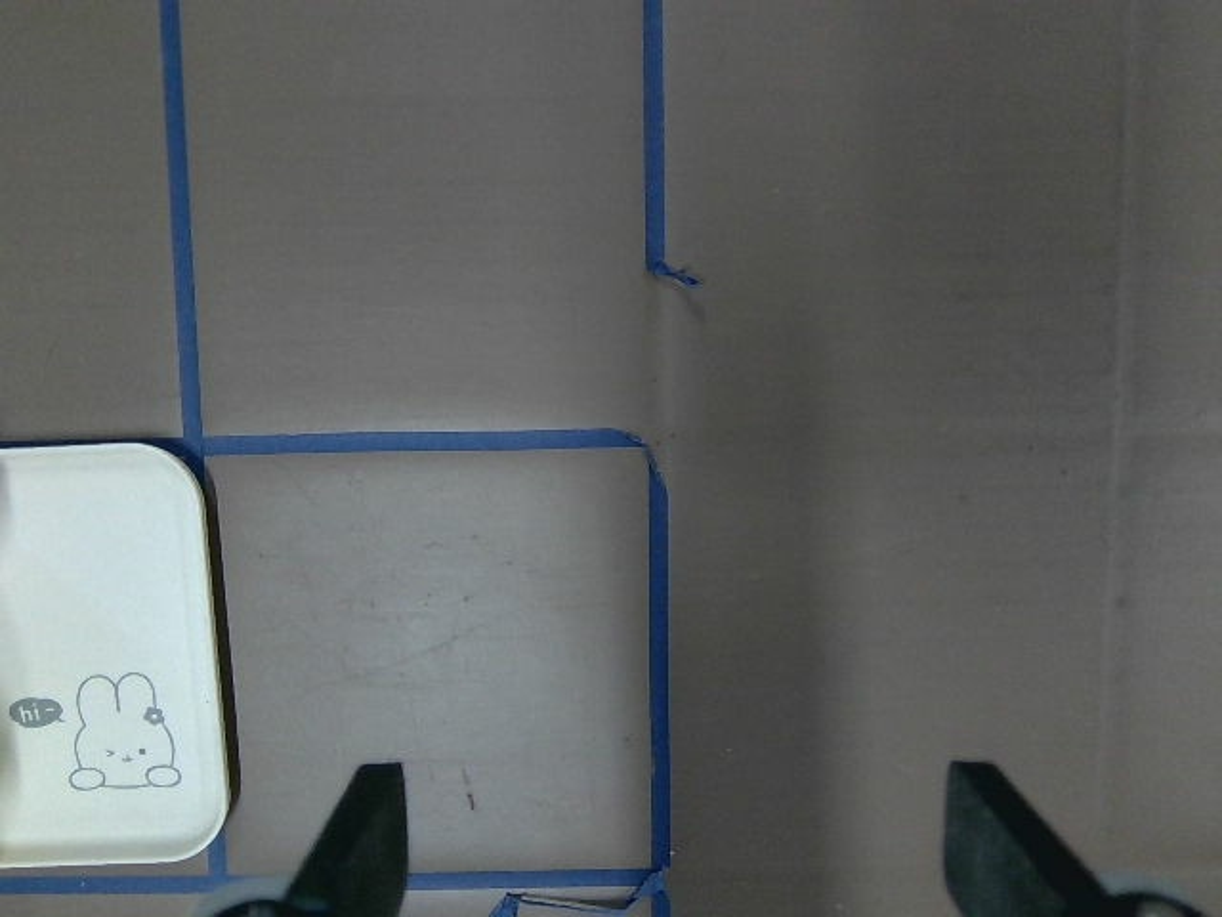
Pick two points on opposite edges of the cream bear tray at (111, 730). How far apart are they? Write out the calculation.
Physical span ~ 22.8 cm
Opposite edges: (114, 446), (114, 862)
Span in the image = 862 - 446 = 416 px
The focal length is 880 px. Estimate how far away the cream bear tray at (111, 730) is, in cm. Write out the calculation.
Distance from the camera = focal length * physical span / span in the image = 880 * 22.8 / 416 = 48.2 cm
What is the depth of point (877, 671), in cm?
47.3
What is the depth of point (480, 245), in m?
0.45
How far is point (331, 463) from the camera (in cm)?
45.9
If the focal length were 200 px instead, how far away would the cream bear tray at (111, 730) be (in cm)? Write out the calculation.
Distance from the camera = focal length * physical span / span in the image = 200 * 22.8 / 416 = 11.0 cm
